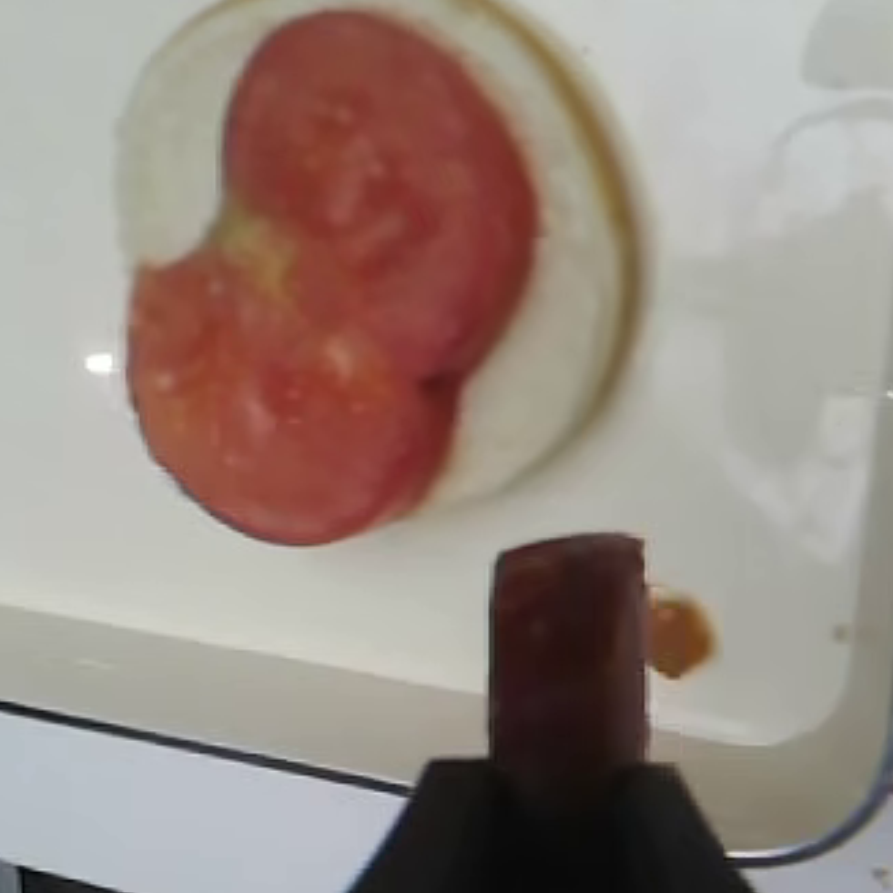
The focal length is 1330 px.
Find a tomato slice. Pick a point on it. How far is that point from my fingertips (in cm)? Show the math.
Where the fingertips would meet: at (553, 871), depth ≈ 11.9 cm
Tomato slice: at (370, 146), depth ≈ 21.0 cm
Ahead = object depth − fingertip depth = 21.0 − 11.9 = 9.1 cm
Right of the fingertips ≈ -2.9 cm
Down from the fingertips ≈ -8.9 cm
Distance = √(ahead² + right² + down²) = √(9.1² + (-2.9)² + (-8.9)²) = 13.1 cm
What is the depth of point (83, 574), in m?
0.28
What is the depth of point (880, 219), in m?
0.21
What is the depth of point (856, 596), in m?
0.23
